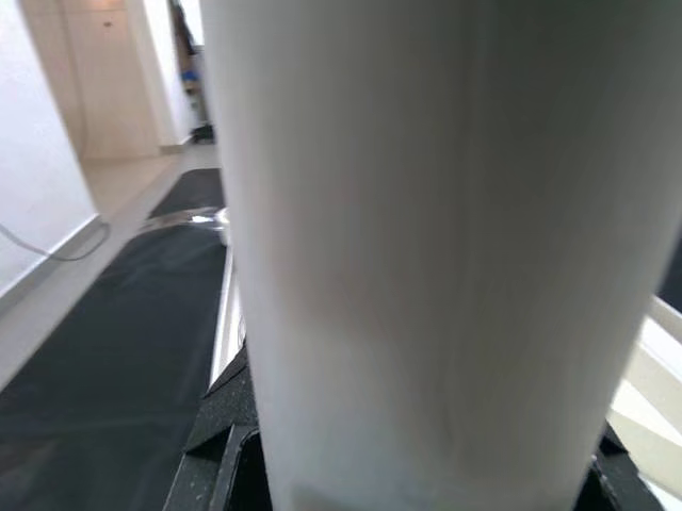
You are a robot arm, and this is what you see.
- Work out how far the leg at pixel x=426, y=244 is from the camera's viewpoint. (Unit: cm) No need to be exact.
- Around 5 cm
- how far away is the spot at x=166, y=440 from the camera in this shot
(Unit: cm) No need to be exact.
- Around 30 cm
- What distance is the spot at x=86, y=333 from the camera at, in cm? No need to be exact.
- Around 40 cm
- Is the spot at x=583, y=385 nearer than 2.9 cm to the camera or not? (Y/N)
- N
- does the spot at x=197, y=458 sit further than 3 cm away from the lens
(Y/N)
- Y
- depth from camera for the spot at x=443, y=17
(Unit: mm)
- Around 40 mm
